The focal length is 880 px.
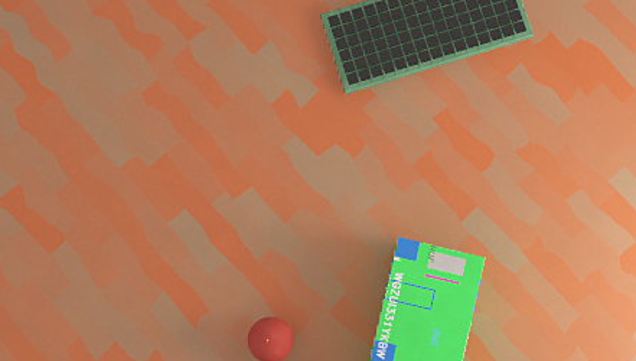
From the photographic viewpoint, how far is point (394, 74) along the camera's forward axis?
1.336m

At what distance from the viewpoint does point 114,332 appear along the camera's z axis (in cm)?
131.1

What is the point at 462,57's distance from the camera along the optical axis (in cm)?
133.6

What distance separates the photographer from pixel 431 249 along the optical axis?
4.044 feet

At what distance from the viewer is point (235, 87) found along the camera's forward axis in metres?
1.361

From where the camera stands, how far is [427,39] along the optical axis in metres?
1.339

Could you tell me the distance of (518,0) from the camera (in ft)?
4.410
